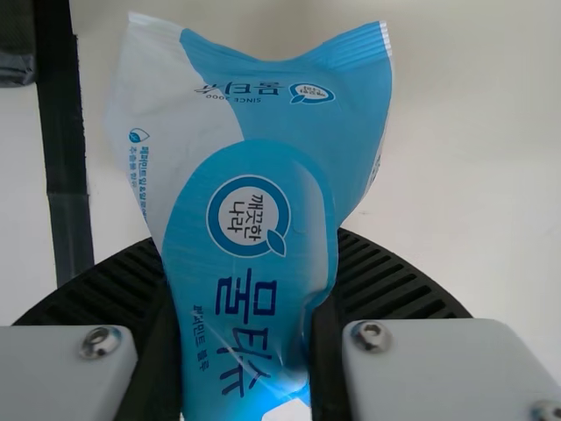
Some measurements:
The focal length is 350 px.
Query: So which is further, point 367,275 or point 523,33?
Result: That would be point 523,33.
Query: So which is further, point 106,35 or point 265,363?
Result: That would be point 106,35.
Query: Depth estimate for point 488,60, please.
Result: Close to 159mm.
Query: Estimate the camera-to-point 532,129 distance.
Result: 165mm, roughly.
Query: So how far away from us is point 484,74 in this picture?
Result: I'd say 160mm.
